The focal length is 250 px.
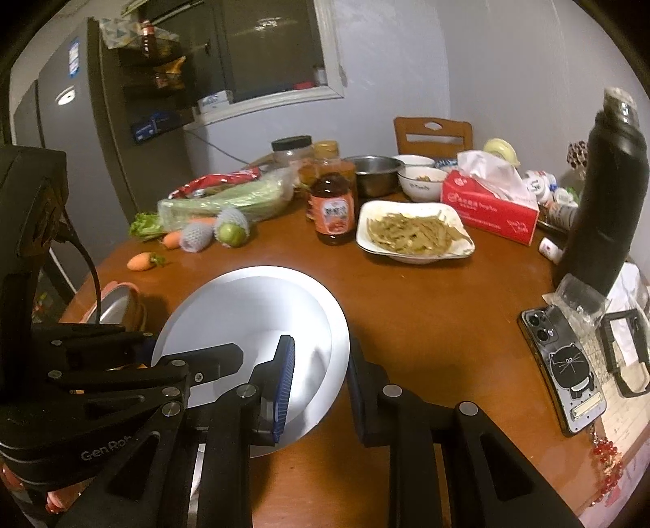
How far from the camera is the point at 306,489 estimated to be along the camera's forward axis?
0.447 ft

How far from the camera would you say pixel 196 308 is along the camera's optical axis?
5.58 inches

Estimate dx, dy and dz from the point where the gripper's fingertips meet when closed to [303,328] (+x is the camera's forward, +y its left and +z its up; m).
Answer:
(0.022, 0.012, 0.006)

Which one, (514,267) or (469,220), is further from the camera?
(469,220)

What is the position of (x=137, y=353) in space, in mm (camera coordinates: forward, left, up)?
(110, 104, -43)

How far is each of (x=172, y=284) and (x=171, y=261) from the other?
8.3 centimetres

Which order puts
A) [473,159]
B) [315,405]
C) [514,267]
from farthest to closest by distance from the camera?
[473,159]
[514,267]
[315,405]

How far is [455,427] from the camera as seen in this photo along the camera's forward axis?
0.200 ft

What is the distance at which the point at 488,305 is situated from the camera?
9.71 inches

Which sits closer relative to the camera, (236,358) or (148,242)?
(236,358)

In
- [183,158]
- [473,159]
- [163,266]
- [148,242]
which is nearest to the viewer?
[473,159]

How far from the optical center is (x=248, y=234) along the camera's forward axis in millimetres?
409

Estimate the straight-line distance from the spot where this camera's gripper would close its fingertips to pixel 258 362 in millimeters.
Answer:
56

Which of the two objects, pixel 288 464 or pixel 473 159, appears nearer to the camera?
pixel 288 464

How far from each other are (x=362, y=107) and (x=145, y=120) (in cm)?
107.6

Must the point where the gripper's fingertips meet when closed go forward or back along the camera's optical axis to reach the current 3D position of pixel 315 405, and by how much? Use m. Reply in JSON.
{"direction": "back", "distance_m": 0.039}

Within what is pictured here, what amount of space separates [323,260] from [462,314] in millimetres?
198

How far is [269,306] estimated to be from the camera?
0.158m

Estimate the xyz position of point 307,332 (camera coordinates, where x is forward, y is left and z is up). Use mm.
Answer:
(149, 8, -33)

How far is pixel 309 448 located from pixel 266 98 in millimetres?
1450

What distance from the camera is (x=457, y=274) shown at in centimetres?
29.4

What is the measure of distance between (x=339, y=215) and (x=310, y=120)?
3.697 feet

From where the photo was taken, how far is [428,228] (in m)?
0.347

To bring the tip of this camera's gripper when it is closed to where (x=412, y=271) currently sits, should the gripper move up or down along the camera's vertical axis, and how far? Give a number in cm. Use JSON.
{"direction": "up", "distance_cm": 4.5}

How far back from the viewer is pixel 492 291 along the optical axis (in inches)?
10.27

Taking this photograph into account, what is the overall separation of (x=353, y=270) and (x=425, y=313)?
11.4 cm

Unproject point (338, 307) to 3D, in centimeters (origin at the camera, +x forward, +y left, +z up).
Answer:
(12.2, -0.9, -1.5)
